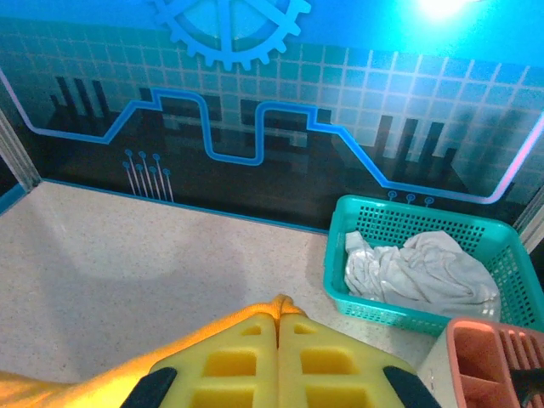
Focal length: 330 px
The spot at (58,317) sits 61 centimeters from the camera.
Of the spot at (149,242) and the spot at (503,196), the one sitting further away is the spot at (149,242).
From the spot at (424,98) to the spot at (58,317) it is 76 centimeters.
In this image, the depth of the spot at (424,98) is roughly 55 centimeters.
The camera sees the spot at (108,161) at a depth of 83 centimeters.
